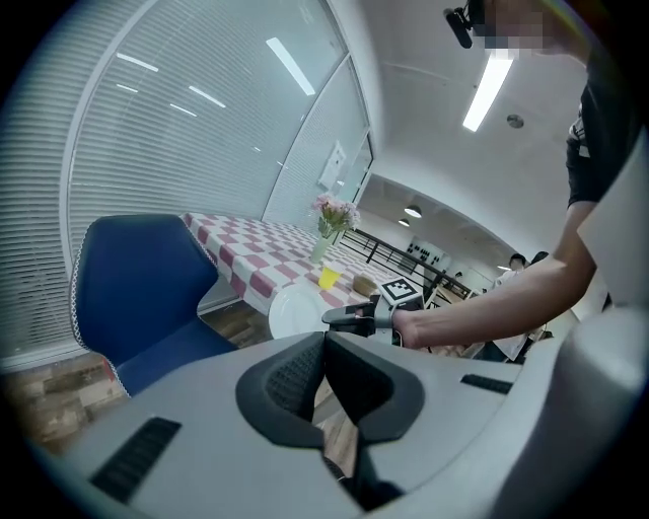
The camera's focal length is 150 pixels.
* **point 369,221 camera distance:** 492 cm
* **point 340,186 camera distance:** 195 cm
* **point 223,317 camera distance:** 104 cm
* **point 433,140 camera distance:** 231 cm
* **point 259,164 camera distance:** 84 cm
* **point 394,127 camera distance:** 253 cm
